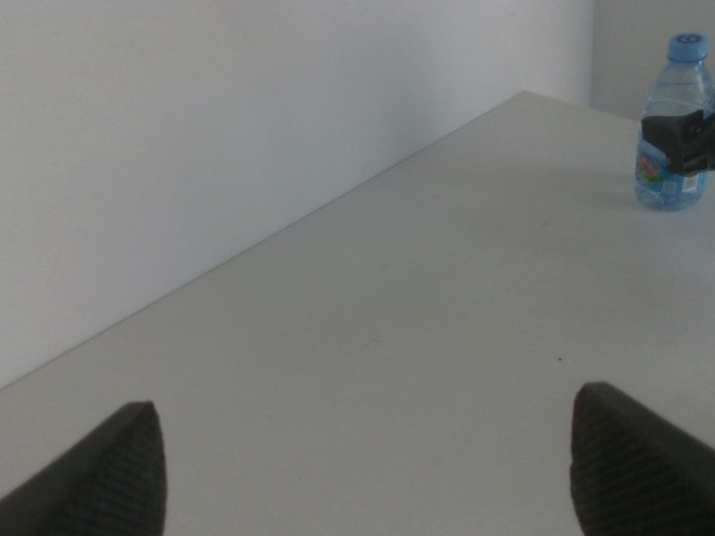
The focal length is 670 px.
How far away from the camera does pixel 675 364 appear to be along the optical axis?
1.718 feet

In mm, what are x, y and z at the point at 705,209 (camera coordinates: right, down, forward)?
(338, -57, 662)

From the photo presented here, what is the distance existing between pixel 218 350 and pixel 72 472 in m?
0.555

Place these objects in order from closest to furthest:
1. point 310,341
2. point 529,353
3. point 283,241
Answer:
point 529,353 → point 310,341 → point 283,241

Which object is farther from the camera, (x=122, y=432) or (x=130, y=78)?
(x=130, y=78)

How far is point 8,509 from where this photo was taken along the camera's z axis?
0.269ft

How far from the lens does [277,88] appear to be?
68.5cm

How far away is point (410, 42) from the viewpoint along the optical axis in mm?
769

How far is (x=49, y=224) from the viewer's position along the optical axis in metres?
0.599

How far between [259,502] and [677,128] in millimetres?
475

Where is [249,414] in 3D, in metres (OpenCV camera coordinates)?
(-0.090, 0.123, 0.563)

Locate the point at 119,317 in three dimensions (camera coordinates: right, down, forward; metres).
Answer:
(-0.241, 0.051, 0.685)

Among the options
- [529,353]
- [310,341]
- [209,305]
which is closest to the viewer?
[529,353]

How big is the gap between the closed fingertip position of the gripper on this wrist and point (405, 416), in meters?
0.422

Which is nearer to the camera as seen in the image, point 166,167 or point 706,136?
point 706,136

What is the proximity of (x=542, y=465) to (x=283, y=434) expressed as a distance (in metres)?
0.200

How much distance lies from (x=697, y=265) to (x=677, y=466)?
0.580 m

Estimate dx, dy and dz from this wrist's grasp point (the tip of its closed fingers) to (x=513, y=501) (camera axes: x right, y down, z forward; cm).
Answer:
(10.2, 12.7, 33.9)

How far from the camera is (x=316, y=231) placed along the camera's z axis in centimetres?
76.2

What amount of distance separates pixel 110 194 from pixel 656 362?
0.489 meters

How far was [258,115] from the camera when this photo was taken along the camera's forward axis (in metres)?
0.684

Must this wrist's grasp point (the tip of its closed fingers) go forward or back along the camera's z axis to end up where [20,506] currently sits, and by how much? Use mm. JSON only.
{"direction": "back", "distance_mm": 37}

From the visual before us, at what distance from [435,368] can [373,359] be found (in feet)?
0.187

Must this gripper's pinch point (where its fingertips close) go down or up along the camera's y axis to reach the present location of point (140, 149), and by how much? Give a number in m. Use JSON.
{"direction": "up", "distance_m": 0.140}

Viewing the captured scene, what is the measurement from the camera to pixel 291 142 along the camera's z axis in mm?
724

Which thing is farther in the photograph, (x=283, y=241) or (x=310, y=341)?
(x=283, y=241)

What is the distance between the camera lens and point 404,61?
777 millimetres
